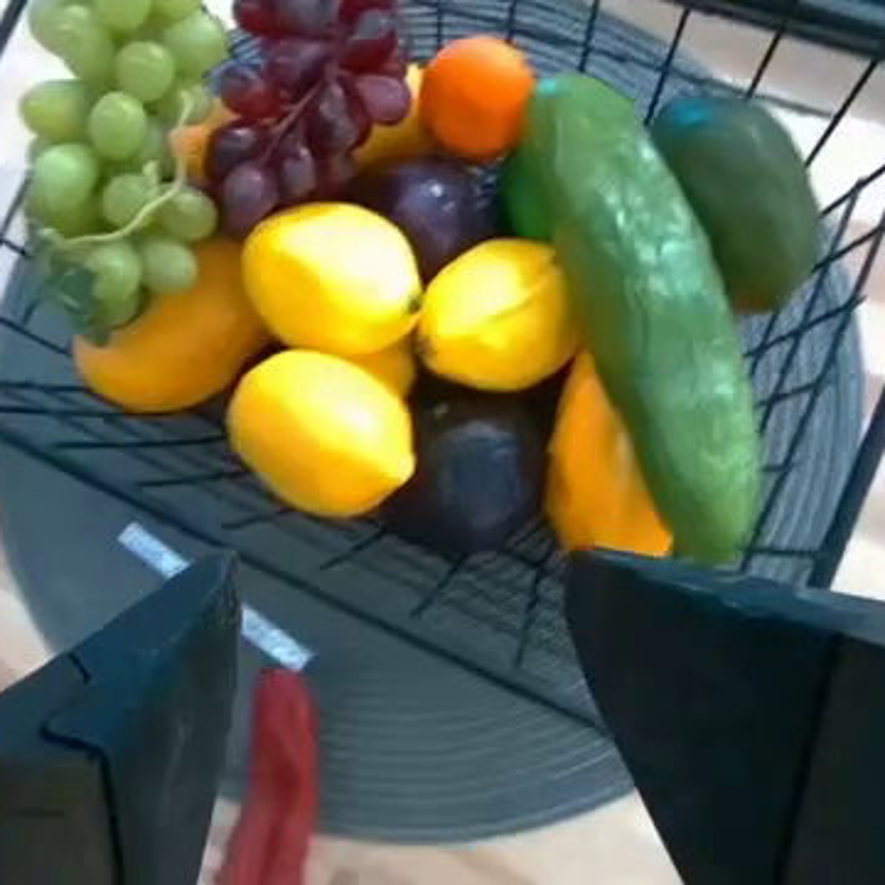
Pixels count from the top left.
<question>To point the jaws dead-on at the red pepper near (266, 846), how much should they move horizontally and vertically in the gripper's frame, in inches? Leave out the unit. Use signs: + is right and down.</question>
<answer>(-1.4, 7.3)</answer>
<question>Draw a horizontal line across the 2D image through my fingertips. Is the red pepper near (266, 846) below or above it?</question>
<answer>below</answer>
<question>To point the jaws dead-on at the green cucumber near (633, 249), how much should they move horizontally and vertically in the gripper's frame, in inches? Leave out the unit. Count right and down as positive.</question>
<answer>(3.2, -1.0)</answer>
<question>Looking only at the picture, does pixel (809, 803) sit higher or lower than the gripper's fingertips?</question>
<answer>lower</answer>
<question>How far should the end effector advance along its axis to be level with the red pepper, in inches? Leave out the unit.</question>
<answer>4.9</answer>
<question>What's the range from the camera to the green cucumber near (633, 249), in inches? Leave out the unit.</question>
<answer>9.7</answer>
